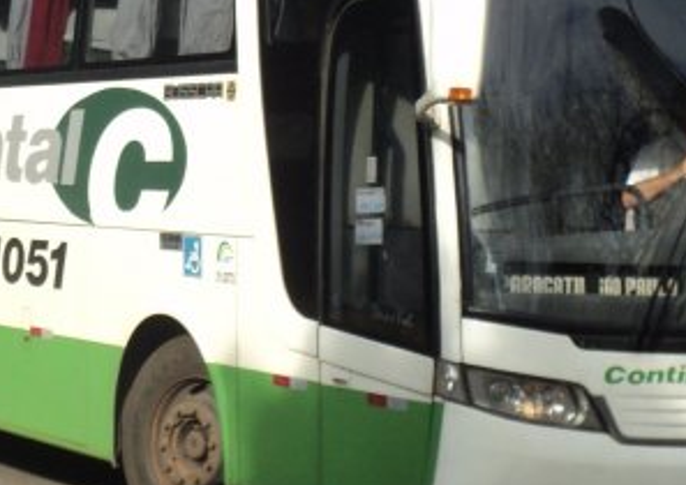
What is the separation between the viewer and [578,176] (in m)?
8.07

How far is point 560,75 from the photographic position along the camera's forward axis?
8154 mm

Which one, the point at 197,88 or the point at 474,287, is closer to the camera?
the point at 474,287

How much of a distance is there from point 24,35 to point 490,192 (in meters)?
4.29

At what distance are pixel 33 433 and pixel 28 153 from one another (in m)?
1.51

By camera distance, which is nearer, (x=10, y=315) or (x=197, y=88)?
(x=197, y=88)

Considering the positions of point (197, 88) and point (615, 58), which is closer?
point (615, 58)

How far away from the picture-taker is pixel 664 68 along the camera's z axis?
825 centimetres

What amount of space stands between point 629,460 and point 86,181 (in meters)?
3.87

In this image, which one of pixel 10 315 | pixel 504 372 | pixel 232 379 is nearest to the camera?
pixel 504 372

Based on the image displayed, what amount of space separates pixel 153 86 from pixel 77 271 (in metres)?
1.26

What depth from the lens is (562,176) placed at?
26.4ft

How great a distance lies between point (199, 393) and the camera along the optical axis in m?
9.94

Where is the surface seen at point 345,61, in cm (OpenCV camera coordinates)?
(1, -75, 874)

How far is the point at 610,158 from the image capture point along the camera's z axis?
811 cm

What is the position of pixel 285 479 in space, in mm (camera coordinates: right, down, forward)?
(-248, 1014, 9080)

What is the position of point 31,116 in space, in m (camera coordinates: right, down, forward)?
(-1.68, -0.68, 11.34)

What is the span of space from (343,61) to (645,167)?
55.3 inches

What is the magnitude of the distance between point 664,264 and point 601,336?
390mm

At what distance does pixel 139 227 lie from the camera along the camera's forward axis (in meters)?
10.3

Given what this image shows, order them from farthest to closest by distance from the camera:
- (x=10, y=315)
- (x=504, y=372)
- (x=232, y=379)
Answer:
(x=10, y=315), (x=232, y=379), (x=504, y=372)

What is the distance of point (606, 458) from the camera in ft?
26.1

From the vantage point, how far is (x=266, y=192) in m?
9.14
